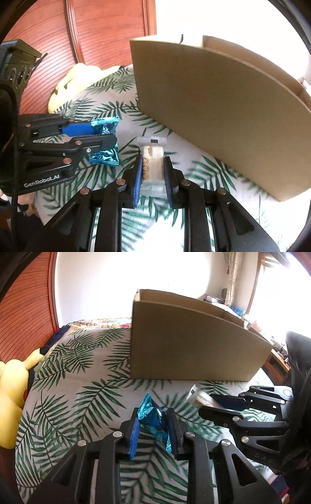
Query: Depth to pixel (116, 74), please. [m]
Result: 0.326 m
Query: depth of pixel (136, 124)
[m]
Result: 0.184 m
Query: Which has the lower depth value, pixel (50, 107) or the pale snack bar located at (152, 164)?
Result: the pale snack bar located at (152, 164)
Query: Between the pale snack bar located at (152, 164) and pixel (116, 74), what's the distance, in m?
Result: 0.313 m
